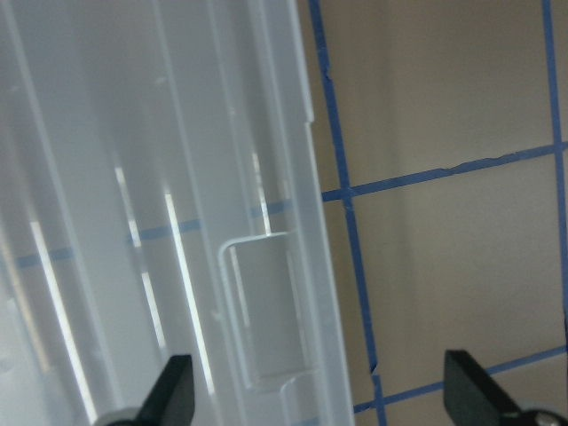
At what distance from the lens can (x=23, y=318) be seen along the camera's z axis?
14.74 inches

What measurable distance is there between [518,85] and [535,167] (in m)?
0.088

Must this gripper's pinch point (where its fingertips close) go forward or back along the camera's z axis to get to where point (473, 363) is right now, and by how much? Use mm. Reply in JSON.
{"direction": "back", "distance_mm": 28}

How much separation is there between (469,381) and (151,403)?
93mm

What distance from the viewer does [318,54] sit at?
0.376m

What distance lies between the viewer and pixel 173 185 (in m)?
0.378

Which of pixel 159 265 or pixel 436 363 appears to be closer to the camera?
pixel 159 265

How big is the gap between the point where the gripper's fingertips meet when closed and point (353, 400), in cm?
33.3

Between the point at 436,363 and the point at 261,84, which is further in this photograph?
the point at 436,363

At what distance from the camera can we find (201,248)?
0.393m

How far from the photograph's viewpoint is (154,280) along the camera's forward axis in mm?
391

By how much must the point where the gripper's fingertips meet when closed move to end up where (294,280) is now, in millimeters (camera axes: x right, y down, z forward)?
(-3, 10, 254)

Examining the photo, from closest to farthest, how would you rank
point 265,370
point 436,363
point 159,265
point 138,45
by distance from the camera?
point 138,45, point 159,265, point 265,370, point 436,363

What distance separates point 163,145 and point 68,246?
0.125 metres

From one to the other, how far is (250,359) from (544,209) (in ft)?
1.159

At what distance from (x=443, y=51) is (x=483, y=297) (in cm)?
26.3

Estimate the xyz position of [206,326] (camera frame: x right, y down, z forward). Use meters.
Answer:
(-0.079, 0.112, 0.408)

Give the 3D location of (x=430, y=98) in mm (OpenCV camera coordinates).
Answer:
(141, -112, 402)

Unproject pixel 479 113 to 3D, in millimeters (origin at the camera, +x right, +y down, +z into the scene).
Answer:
(194, -100, 414)

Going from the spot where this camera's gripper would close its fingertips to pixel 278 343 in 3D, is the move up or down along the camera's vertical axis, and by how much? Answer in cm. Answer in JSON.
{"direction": "down", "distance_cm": 7.6}

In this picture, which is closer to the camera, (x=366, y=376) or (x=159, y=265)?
(x=159, y=265)

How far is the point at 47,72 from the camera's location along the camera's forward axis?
0.342m

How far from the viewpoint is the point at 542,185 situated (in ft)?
1.447

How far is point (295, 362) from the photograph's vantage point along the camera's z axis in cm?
43.2

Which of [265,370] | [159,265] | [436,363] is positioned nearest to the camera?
[159,265]

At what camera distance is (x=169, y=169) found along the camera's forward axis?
37.4 centimetres

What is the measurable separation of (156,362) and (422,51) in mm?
395
